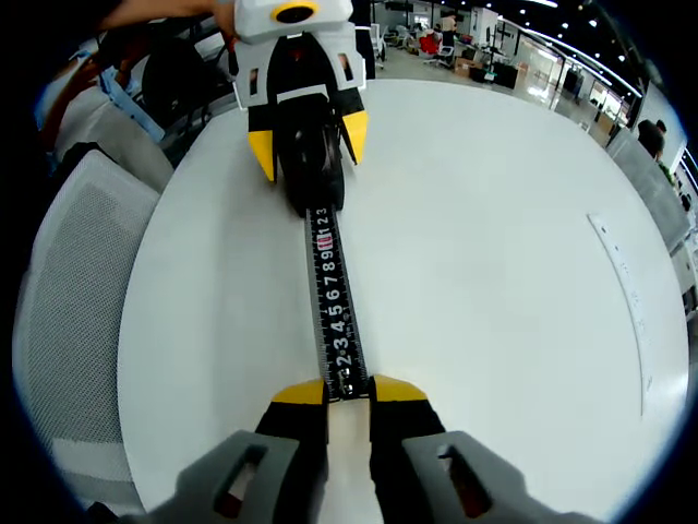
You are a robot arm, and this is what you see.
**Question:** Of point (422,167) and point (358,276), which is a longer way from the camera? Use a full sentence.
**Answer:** Between point (422,167) and point (358,276), the more distant from the lens is point (422,167).

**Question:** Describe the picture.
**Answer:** Two grippers with yellow-tipped fingers hold a black tape measure stretched over a white table, with a white ruler lying to the right and an office in the background.

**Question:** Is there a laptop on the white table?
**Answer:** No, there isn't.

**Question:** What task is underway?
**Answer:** Two grippers seem to be pulling out a tape measure.

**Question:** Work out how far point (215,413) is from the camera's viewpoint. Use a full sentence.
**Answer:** The distance between the camera and point (215,413) comes out to 0.114 metres.

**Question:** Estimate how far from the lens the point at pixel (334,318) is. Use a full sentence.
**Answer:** Looking through the camera, the point at pixel (334,318) is about 0.123 metres away.

